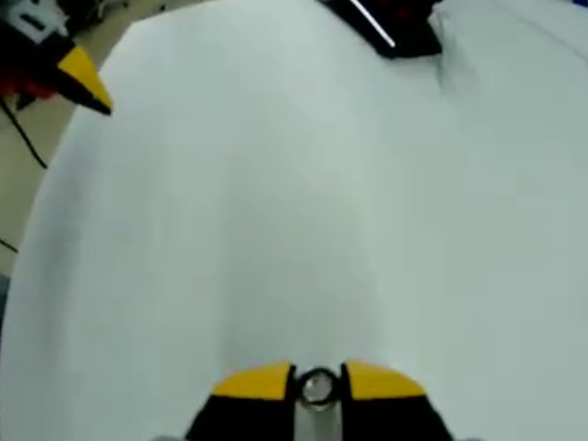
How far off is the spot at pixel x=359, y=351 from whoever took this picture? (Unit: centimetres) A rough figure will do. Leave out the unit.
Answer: 17
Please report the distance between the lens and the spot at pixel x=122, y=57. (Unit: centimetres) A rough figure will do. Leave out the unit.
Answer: 39
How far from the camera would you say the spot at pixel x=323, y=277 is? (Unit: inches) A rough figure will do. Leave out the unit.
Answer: 8
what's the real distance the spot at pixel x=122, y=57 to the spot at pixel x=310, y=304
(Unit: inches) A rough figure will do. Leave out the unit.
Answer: 17
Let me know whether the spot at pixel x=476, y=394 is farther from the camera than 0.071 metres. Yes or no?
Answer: yes
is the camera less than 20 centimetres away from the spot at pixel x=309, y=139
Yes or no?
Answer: no
